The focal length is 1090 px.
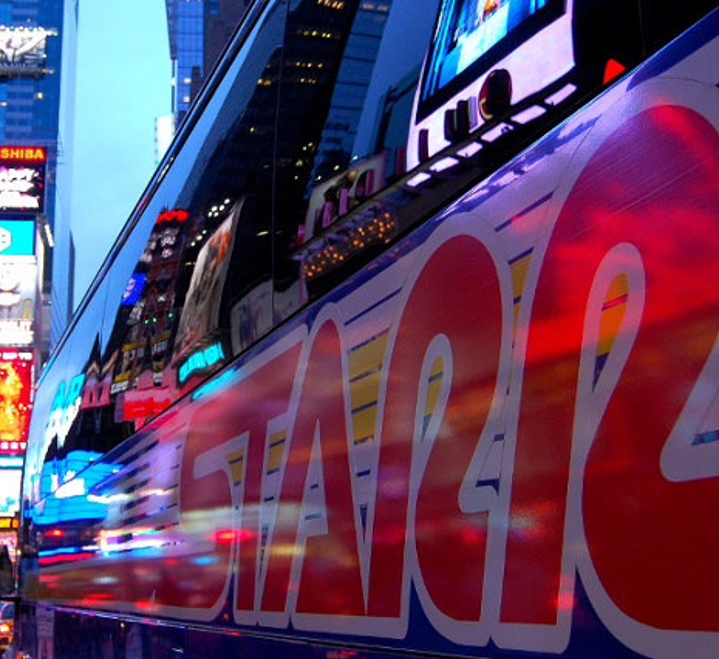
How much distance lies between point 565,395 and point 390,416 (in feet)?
2.57

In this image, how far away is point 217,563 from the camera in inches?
162

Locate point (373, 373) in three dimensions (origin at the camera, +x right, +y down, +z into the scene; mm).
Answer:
(37, 115, 2881)

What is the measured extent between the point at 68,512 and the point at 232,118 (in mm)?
4072

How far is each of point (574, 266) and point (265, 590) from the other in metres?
1.93

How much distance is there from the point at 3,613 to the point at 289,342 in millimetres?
27142

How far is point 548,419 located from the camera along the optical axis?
2.10 m

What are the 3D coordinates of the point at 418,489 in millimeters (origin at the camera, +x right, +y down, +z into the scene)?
(139, 376, 2583)

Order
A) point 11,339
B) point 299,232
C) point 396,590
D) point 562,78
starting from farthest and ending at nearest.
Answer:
1. point 11,339
2. point 299,232
3. point 396,590
4. point 562,78

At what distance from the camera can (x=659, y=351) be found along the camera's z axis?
1799 mm

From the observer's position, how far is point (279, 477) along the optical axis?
11.5ft

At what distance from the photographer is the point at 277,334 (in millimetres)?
3675

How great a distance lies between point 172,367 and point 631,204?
3541 mm

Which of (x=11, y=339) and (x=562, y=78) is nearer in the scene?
(x=562, y=78)

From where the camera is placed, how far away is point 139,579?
17.9 feet

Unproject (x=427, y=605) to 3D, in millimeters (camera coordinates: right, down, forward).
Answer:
(155, 624, 2501)

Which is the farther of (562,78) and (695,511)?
(562,78)

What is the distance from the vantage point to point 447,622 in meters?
2.42

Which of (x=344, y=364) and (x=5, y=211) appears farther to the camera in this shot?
(x=5, y=211)

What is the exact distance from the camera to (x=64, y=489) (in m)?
8.11

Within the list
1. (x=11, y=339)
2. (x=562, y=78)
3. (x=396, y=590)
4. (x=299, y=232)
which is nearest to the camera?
(x=562, y=78)

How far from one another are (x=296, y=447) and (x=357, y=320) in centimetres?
55

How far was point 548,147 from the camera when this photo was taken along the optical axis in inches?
87.9
